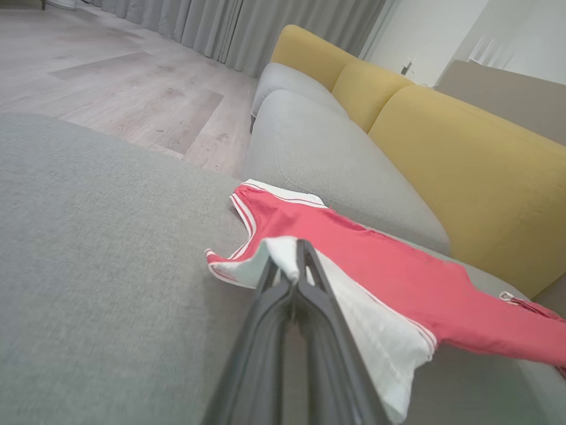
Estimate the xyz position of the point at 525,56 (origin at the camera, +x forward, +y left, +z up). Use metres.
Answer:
(1.529, -1.346, 0.867)

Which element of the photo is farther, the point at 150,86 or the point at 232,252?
the point at 150,86

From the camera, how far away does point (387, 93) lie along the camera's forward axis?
1.66 meters

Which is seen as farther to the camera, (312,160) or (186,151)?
(186,151)

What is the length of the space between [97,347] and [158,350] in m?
0.04

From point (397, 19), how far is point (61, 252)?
3.32m

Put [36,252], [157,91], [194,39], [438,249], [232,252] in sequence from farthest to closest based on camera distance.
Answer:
[194,39]
[157,91]
[438,249]
[232,252]
[36,252]

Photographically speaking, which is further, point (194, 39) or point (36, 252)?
point (194, 39)

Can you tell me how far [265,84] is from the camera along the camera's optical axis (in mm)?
1815

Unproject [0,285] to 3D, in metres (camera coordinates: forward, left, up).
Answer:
(0.196, 0.198, -0.051)

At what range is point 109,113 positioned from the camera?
1.30m

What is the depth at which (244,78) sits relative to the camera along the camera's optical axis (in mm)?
3196

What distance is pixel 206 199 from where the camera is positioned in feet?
1.24

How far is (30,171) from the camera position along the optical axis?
299 mm

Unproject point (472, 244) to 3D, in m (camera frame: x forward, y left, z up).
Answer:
(0.784, -0.535, -0.089)

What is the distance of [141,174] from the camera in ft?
1.22

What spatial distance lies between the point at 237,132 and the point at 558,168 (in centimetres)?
148.5

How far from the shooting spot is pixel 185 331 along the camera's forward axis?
0.22 meters

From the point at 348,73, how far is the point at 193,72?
4.283ft

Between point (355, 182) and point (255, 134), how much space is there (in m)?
0.55

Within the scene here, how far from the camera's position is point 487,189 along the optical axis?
0.80 m

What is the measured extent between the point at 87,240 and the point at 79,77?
164.6 cm

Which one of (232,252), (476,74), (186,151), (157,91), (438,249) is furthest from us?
(157,91)
